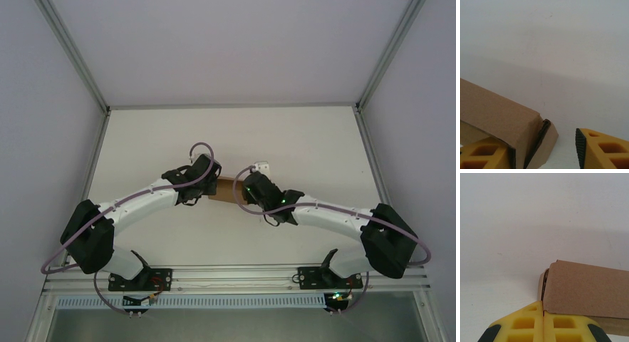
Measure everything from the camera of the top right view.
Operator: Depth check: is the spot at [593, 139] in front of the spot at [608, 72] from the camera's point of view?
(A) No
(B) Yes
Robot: B
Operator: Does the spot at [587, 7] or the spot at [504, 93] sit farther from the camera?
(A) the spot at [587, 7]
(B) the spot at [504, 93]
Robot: A
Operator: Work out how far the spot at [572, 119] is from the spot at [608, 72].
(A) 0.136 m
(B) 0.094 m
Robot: B
